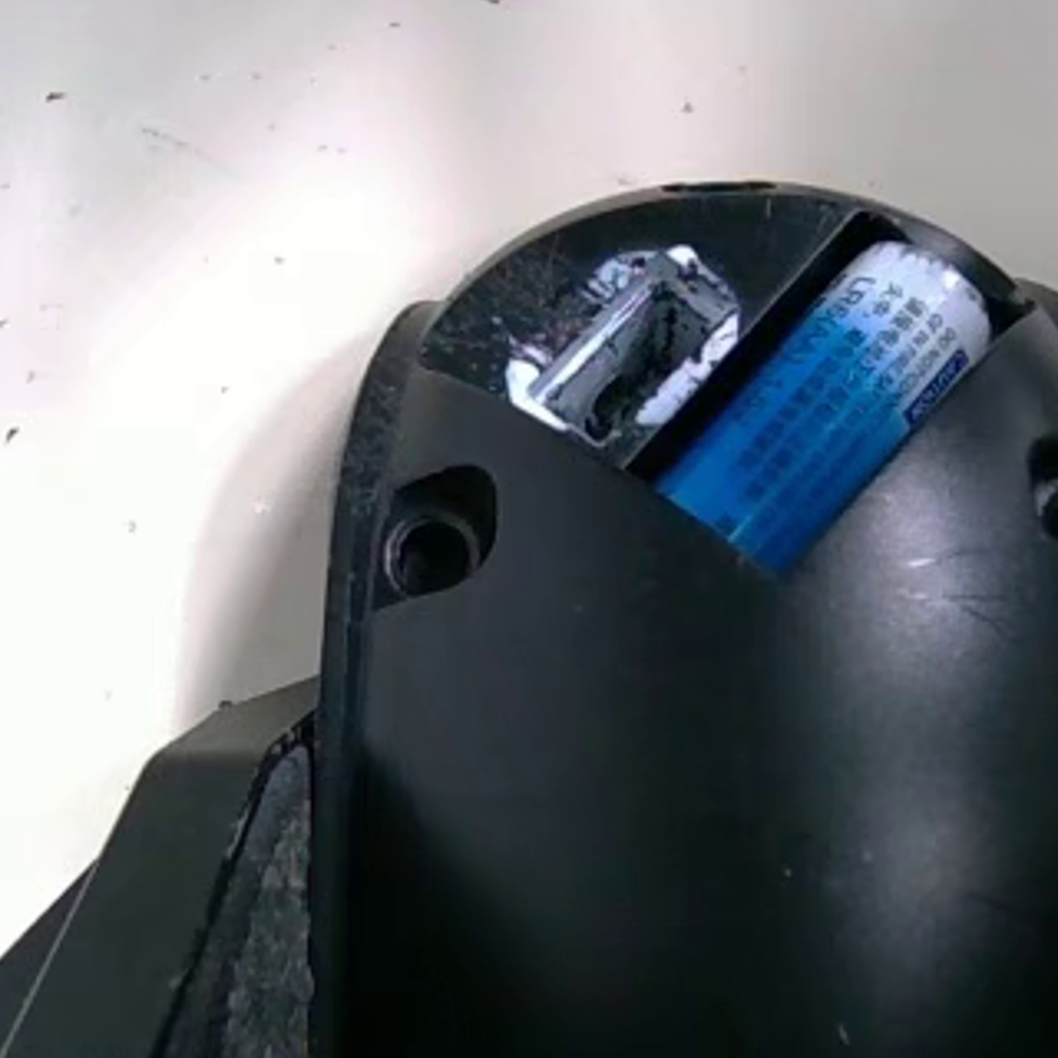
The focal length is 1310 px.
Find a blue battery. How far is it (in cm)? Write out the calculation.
Pixel: (894, 335)
Edge pixels: (778, 354), (892, 454)
Span in pixels = sqrt((892 - 778)^2 + (454 - 354)^2) = 152 px
Real span: about 1.0 cm
Depth = focal length * real span / span in pixels = 1310 * 1.0 / 152 = 8.6 cm
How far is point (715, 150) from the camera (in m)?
0.12
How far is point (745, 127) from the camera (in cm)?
12.3
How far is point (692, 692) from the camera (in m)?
0.08
